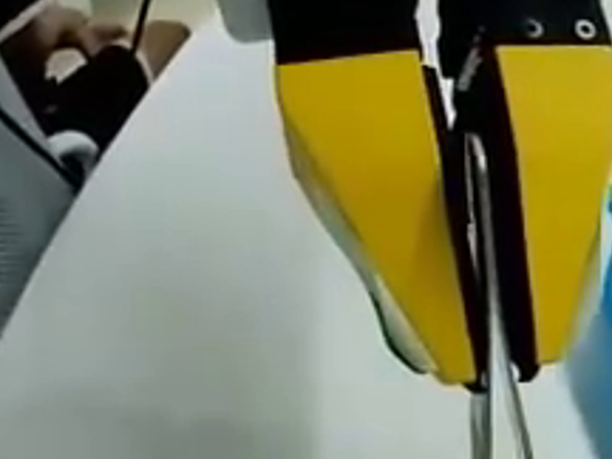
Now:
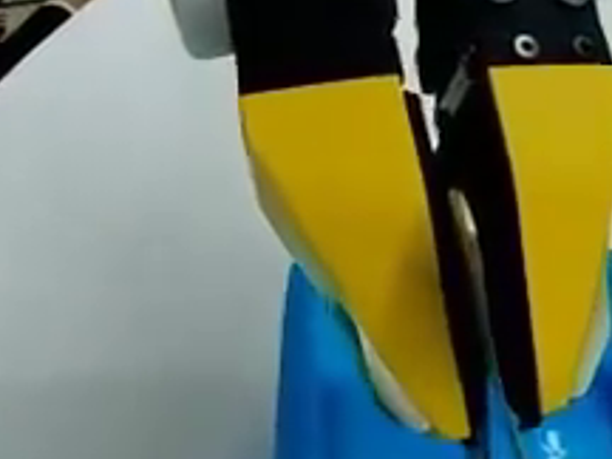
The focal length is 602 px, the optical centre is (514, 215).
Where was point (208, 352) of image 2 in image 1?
hidden
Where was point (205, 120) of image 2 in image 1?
hidden
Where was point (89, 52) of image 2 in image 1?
[234, 67]
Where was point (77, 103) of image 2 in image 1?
[254, 108]
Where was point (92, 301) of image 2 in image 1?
hidden
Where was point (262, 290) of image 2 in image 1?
hidden
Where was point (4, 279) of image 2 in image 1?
[268, 248]
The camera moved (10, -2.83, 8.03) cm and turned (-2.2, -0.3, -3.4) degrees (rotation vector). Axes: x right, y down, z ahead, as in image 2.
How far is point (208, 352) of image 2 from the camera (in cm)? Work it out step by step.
Same point in image 1: hidden, so can't triangulate
Depth ≈ 18.5 cm
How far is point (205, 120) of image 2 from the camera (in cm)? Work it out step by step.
Same point in image 1: hidden, so can't triangulate
Depth ≈ 30.0 cm
